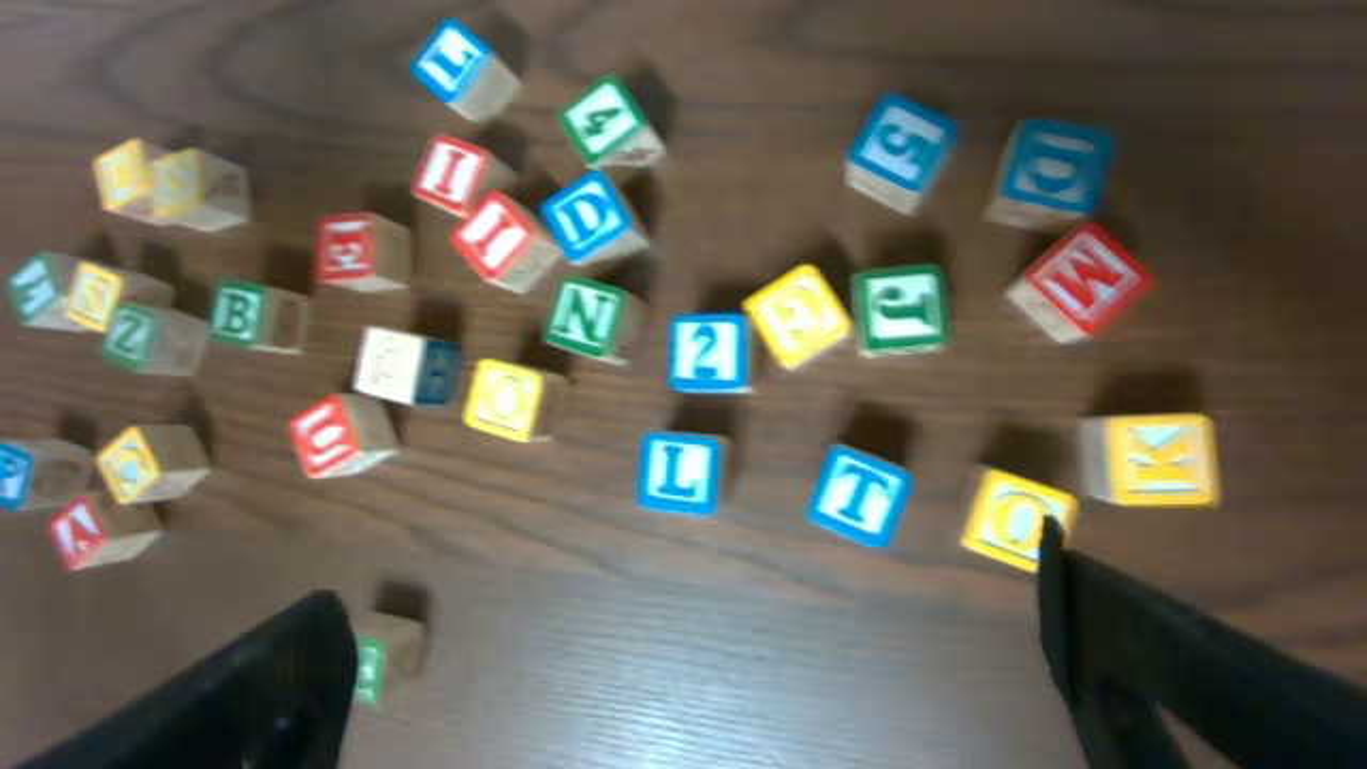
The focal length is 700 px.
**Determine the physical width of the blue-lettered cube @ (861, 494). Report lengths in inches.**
About 1.3 in.

